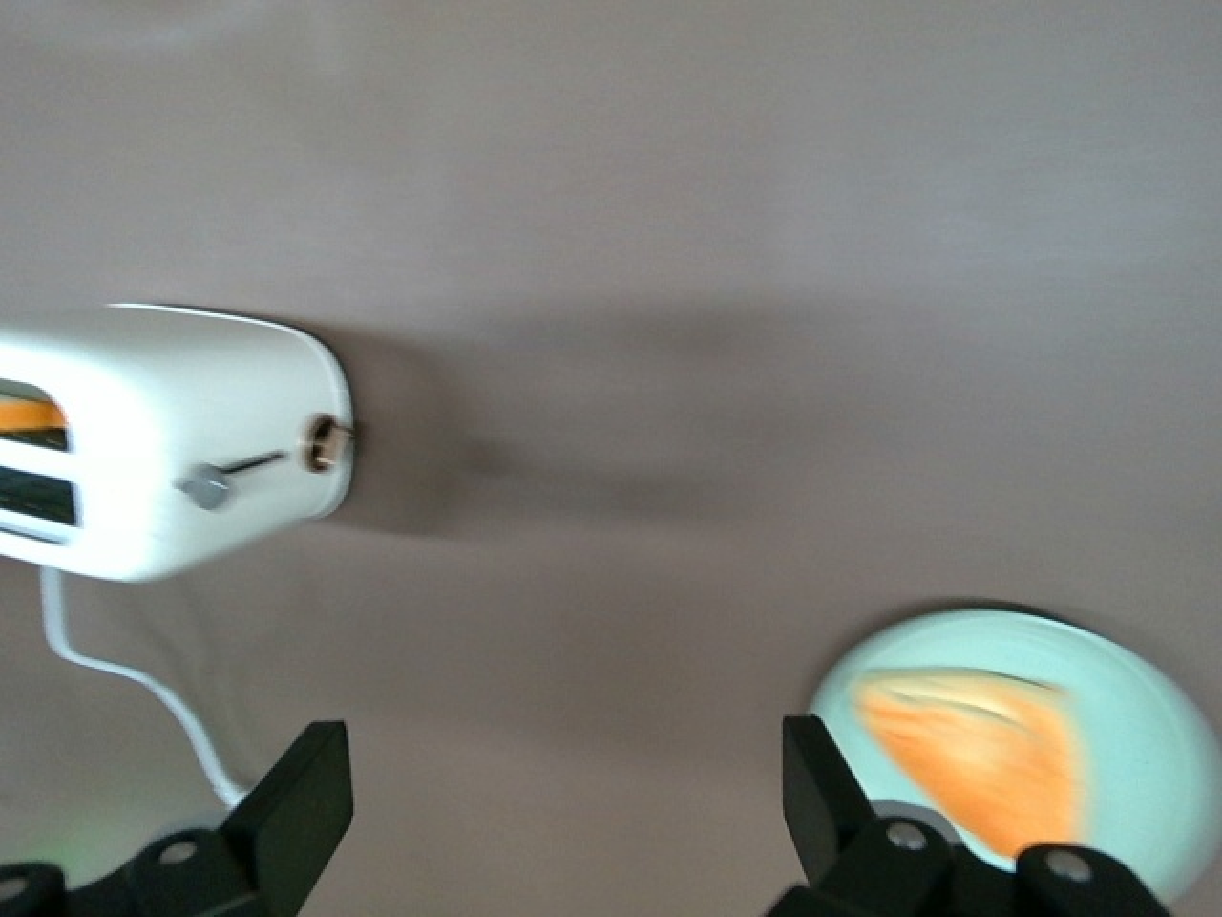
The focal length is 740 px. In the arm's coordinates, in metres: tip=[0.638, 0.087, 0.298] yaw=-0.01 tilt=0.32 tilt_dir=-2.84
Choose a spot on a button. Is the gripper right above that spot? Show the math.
Button: at (329, 444)
Spot straight below the gripper: (759, 438)
Error right in the picture ≈ -0.268 m
Error up in the picture ≈ -0.005 m
Picture right, in the arm's axes = (cos(yaw), sin(yaw)) = (cos(-0.01), sin(-0.01)) = (1.000, -0.010)
Picture up, in the arm's axes = (-sin(yaw), cos(yaw)) = (0.010, 1.000)
Move = error right × picture right + error up × picture up = -0.268 × (1.000, -0.010) + (-0.005) × (0.010, 1.000) = (-0.268, -0.002) m
Goal = tip + move = (0.638, 0.087) + (-0.268, -0.002) = (0.370, 0.085) m
Distance to move = √((-0.268)² + (-0.002)²) = 0.268 m
Lined up (within 0.02 m)? 0.268 ≥ 0.02, so no
